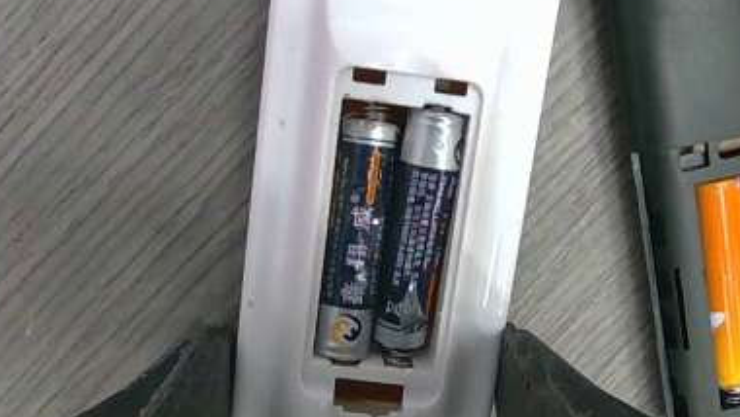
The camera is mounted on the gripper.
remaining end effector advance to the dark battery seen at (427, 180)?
The forward offset of the dark battery seen at (427, 180) from the gripper's fingertips along the gripper's axis is 10 millimetres.
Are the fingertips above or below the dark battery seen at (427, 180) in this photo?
In the photo, the fingertips are below the dark battery seen at (427, 180).
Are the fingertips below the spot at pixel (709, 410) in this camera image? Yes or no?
No.
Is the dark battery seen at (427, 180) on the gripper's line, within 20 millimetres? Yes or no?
no
